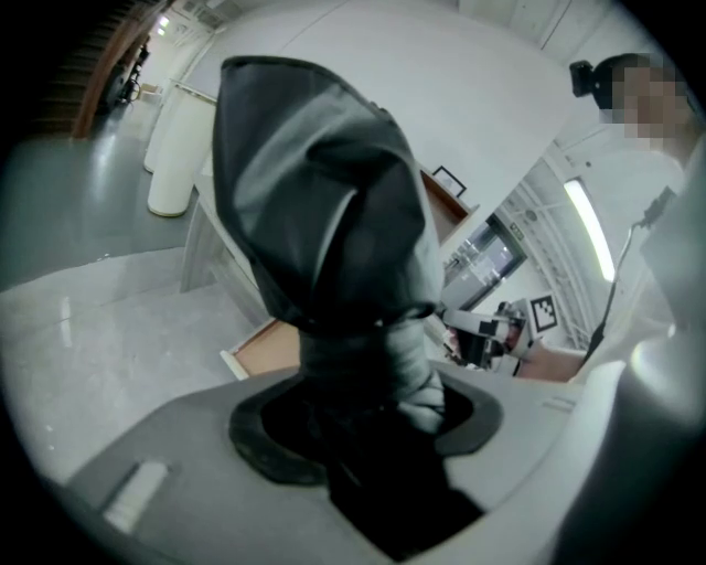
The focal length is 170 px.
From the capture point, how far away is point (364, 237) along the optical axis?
68 millimetres

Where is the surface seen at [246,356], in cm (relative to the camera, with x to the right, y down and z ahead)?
(-33.6, 22.8, 41.8)

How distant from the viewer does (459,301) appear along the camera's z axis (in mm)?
3330

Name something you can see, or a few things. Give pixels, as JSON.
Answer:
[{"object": "folded dark umbrella", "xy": [319, 200]}]

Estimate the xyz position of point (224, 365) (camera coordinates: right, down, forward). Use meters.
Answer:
(-0.724, 0.458, 0.695)

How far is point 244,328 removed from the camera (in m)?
0.939

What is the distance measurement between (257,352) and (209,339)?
24.11 inches

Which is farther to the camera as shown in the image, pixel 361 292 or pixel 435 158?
pixel 435 158

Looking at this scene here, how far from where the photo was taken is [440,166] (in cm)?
60.6

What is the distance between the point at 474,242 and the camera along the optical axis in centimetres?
298.0

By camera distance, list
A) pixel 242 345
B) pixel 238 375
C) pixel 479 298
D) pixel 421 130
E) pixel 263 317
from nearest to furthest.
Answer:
pixel 238 375 < pixel 242 345 < pixel 421 130 < pixel 263 317 < pixel 479 298

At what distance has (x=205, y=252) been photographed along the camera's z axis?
2.360 feet

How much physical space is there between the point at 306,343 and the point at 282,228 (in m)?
0.054

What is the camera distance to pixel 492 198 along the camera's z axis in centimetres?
58.1

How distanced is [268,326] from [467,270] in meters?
3.740

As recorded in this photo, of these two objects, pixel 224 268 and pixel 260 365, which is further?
pixel 224 268

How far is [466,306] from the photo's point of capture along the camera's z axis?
3304mm

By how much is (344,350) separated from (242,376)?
444mm
